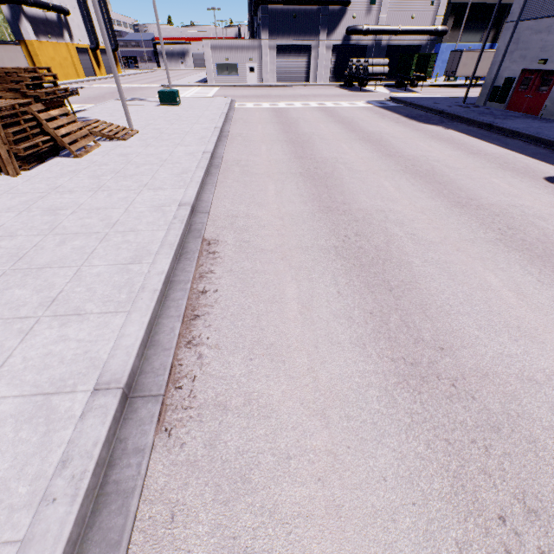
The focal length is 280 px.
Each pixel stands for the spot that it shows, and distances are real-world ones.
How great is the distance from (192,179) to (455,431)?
852 centimetres

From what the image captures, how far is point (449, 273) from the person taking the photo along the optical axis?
526cm

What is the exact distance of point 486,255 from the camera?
5.75 m

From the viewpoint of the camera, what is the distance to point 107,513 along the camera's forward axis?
244cm

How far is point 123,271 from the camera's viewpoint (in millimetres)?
4887

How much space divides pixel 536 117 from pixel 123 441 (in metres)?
26.1

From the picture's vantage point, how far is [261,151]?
39.7ft

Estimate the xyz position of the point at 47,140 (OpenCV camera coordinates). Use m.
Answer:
(-8.64, -5.13, 10.41)

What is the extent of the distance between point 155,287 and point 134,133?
1241 centimetres

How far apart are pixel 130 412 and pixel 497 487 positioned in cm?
383

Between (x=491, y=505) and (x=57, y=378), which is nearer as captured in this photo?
(x=491, y=505)

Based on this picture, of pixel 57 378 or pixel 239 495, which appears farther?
pixel 57 378

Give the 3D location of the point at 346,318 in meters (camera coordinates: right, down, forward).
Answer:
(1.10, 0.65, 4.37)

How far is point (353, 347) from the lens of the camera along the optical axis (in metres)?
3.93

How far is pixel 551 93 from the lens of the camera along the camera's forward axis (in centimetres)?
1691

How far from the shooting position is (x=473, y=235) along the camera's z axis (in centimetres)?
642

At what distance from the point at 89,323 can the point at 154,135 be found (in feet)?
41.3

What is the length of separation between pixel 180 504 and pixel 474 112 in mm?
25602

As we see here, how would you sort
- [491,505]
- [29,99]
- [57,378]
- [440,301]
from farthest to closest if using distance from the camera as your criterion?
[29,99], [440,301], [57,378], [491,505]

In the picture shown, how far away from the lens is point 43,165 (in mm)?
9680

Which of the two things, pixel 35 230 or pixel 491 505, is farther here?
pixel 35 230

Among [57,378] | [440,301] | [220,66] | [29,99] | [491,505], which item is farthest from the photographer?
[220,66]

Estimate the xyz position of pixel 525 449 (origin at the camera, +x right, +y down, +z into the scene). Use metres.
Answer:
(2.60, 1.81, 2.90)
